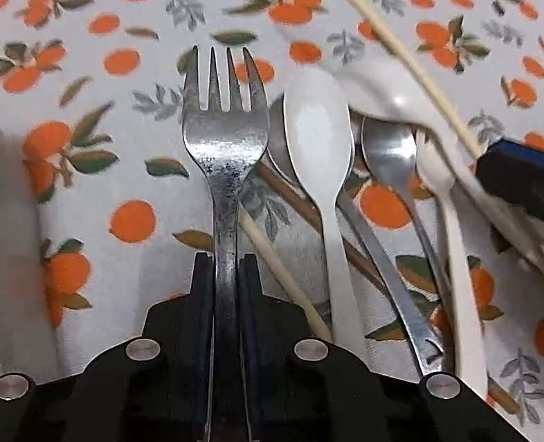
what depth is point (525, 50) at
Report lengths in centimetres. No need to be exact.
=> About 26 cm from the camera.
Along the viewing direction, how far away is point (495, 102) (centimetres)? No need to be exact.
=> It's 23 cm away.
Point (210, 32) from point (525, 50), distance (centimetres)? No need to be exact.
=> They're about 23 cm apart.
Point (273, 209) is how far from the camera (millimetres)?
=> Approximately 190 mm.
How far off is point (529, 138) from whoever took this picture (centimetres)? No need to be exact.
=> 22 cm or so.
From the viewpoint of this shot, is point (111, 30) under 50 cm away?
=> Yes.
